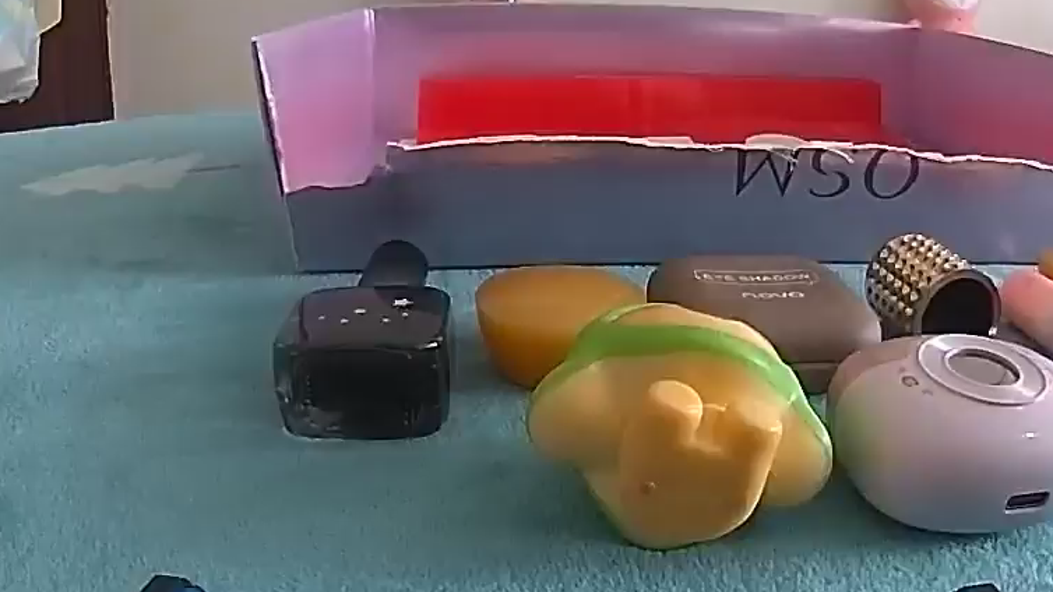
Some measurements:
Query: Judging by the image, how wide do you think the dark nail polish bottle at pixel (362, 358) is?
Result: 3.4cm
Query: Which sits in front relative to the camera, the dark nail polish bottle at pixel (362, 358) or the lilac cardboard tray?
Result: The dark nail polish bottle
